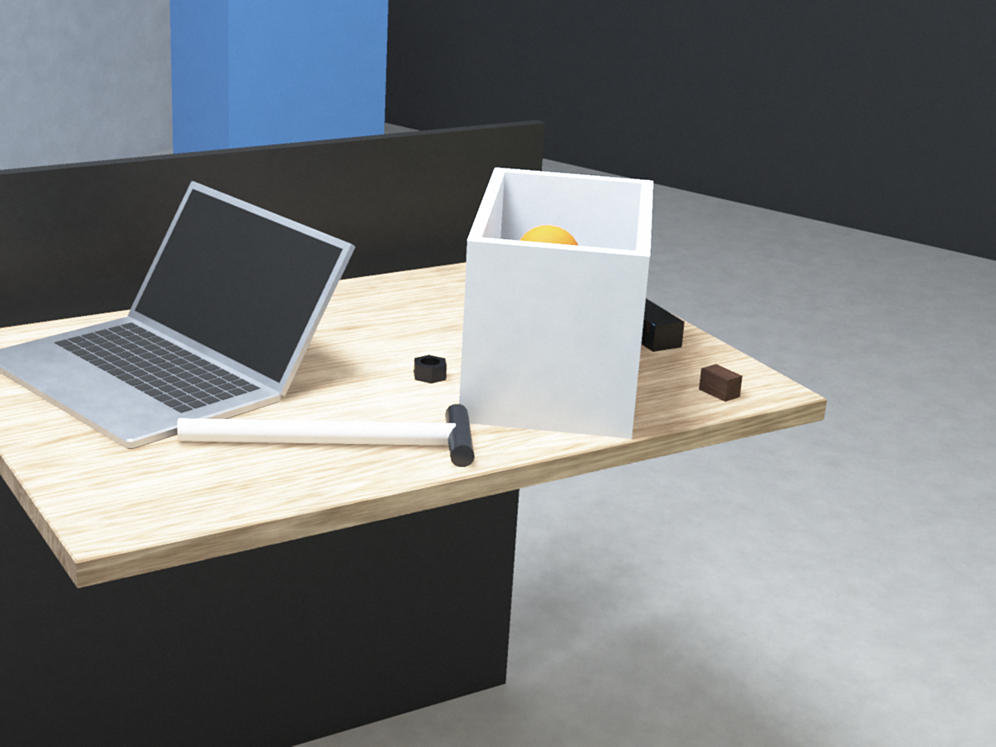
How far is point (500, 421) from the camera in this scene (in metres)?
1.854

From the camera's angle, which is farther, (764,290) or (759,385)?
(764,290)

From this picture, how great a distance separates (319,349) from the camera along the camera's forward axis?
2.040m

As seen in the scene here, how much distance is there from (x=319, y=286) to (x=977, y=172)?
12.322ft

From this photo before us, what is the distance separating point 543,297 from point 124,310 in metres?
0.694

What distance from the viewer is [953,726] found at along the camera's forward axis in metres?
2.801

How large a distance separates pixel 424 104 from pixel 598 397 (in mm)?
4598

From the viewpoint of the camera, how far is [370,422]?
178.6 cm

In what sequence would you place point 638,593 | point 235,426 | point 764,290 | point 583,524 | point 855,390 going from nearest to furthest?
point 235,426 < point 638,593 < point 583,524 < point 855,390 < point 764,290

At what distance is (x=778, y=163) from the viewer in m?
5.543

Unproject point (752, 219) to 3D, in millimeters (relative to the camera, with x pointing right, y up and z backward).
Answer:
(864, 523, -5495)

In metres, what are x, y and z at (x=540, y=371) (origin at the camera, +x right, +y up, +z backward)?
(0.048, 0.002, -1.826)

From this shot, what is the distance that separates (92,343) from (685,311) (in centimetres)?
284.4

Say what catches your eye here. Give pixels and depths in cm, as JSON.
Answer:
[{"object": "hammer", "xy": [340, 432], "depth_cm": 177.4}, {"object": "nut", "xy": [430, 368], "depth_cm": 195.2}]

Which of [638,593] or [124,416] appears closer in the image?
[124,416]

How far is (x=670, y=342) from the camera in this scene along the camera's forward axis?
210.3cm

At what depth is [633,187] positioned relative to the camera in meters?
2.028

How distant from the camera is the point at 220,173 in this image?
220.4cm
